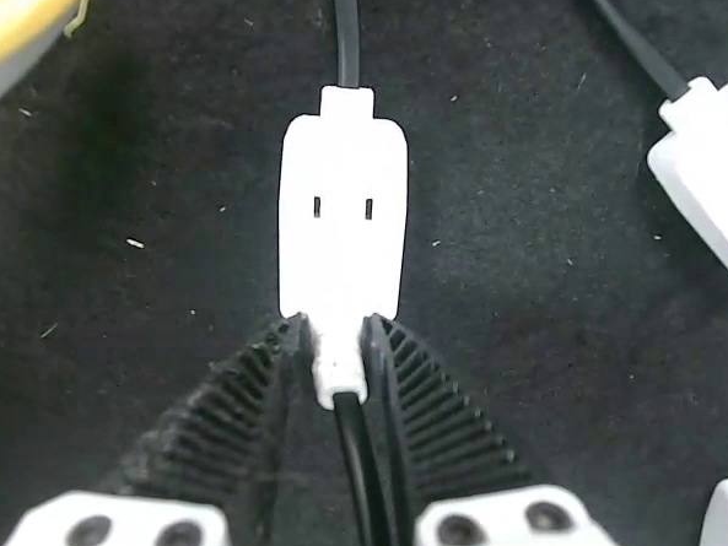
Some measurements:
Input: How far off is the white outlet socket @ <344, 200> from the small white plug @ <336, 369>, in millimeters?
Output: Estimated: 41 millimeters.
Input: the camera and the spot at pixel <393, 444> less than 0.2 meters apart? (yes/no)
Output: Yes.
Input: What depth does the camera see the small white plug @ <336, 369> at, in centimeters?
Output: Somewhere near 12.3 centimeters.
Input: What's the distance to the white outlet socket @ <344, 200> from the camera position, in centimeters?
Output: I'd say 13.4 centimeters.
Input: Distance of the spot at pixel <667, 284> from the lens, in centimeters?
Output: The depth is 14.1 centimeters.
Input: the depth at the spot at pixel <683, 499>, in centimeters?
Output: I'd estimate 17.2 centimeters.
